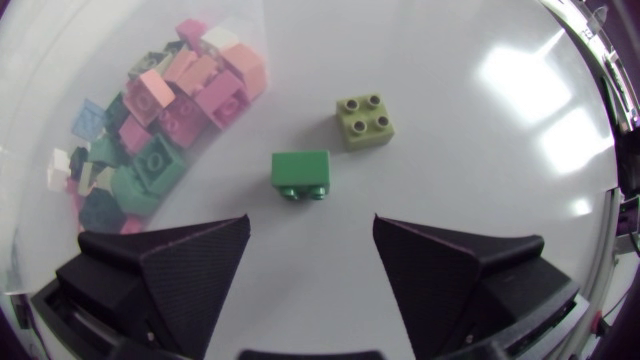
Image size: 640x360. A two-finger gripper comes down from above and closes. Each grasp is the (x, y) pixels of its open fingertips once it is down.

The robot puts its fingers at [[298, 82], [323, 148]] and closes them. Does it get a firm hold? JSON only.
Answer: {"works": false, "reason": "misses"}

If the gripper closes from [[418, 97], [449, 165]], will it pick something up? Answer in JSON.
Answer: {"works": false, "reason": "misses"}

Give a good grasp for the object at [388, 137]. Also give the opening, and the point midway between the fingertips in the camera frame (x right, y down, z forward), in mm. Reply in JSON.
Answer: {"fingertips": [[324, 134], [397, 118]], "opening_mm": 54, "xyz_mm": [36, -26, 153]}

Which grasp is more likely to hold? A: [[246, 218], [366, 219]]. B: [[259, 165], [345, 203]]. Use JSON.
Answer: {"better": "B", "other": "slips"}

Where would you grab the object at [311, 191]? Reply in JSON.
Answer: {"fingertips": [[303, 147], [304, 218]]}

